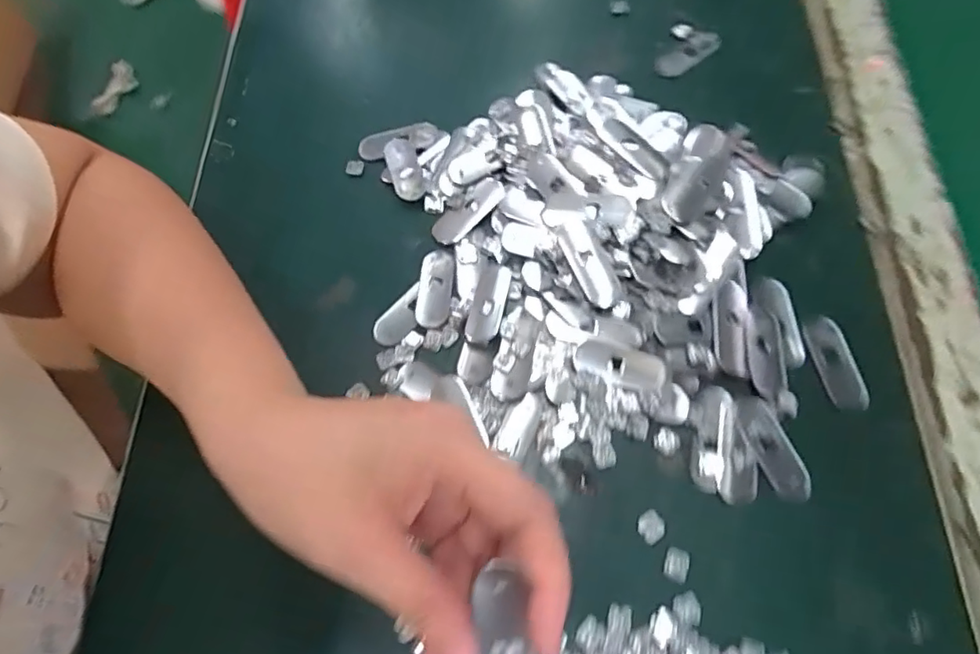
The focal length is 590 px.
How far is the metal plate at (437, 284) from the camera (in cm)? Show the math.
Opposite edges: (440, 249), (430, 330)
Real size ≈ 4.6 cm
Size in the image = sqrt((440 - 430)^2 + (330 - 249)^2) = 82 px
Distance = focal length * real size / size in the image = 590 * 4.6 / 82 = 33.1 cm
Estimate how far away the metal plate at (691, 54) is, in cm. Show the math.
Opposite edges: (657, 74), (716, 33)
Real size ≈ 4.9 cm
Size in the image = sqrt((716 - 657)^2 + (74 - 33)^2) = 72 px
Distance = focal length * real size / size in the image = 590 * 4.9 / 72 = 40.2 cm
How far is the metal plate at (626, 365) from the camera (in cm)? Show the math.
Opposite edges: (574, 352), (667, 380)
Real size ≈ 5.0 cm
Size in the image = sqrt((667 - 574)^2 + (380 - 352)^2) = 97 px
Distance = focal length * real size / size in the image = 590 * 5.0 / 97 = 30.4 cm
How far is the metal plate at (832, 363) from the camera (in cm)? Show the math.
Opposite edges: (815, 317), (858, 411)
Real size ≈ 5.3 cm
Size in the image = sqrt((858 - 815)^2 + (411 - 317)^2) = 103 px
Distance = focal length * real size / size in the image = 590 * 5.3 / 103 = 30.4 cm
